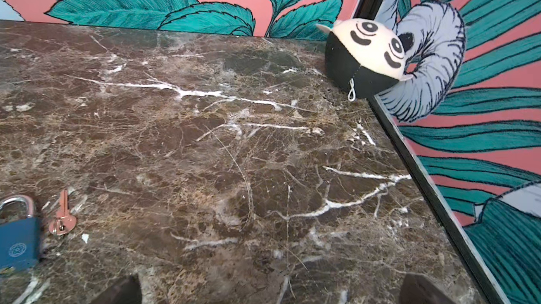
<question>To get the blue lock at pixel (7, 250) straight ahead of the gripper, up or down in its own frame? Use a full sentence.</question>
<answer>In the gripper frame, the vertical direction toward the blue lock at pixel (7, 250) is down.</answer>
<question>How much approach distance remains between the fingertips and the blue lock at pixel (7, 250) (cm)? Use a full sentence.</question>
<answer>Projected onto the approach axis, the distance from the fingertips to the blue lock at pixel (7, 250) comes to 8.2 cm.</answer>
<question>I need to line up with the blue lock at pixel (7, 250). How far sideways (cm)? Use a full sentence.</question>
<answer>With respect to the gripper tips, the lateral displacement of the blue lock at pixel (7, 250) is 19.6 cm to the left.</answer>
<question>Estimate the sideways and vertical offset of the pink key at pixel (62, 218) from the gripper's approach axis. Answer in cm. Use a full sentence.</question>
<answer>The sideways and vertical offset from the gripper's axis to the pink key at pixel (62, 218) is 17.9 cm to the left and 7.2 cm down.</answer>
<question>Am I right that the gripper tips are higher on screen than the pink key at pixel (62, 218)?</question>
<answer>No.</answer>
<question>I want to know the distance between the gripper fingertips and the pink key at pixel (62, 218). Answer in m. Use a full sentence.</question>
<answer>The distance separating the pink key at pixel (62, 218) from the fingertips is 0.225 m.</answer>
